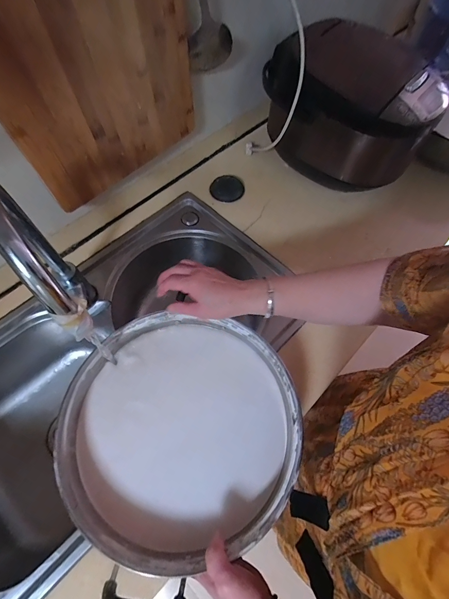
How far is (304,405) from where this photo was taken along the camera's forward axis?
54.4 cm

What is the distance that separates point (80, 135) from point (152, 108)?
5.68 inches

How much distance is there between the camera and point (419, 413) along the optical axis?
0.230 meters

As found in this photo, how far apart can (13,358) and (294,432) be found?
612 millimetres

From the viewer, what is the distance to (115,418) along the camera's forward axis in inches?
17.42

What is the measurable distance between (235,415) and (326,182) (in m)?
0.553

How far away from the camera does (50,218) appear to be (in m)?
0.596

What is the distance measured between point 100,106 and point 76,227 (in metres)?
0.252

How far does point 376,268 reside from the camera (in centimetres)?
38.2

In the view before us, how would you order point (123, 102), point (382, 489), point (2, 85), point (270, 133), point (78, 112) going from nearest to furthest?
point (382, 489), point (2, 85), point (78, 112), point (123, 102), point (270, 133)

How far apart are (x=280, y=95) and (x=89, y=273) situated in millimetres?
554

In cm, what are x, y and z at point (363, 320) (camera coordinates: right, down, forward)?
(18.5, 2.9, 39.6)

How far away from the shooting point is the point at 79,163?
49.6 cm

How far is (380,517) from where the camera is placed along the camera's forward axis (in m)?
0.227

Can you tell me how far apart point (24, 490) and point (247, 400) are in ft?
1.681

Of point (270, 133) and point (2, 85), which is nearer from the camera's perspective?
point (2, 85)

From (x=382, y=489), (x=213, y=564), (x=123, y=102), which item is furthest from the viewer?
(x=123, y=102)

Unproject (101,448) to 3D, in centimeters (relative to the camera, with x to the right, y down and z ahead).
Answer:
(-17.5, 21.3, 41.7)

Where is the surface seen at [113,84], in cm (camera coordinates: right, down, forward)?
(-17.0, -32.8, 46.2)

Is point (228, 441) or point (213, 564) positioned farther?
point (228, 441)

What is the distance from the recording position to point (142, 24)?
439mm

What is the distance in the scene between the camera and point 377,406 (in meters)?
0.267

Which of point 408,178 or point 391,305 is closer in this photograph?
point 391,305
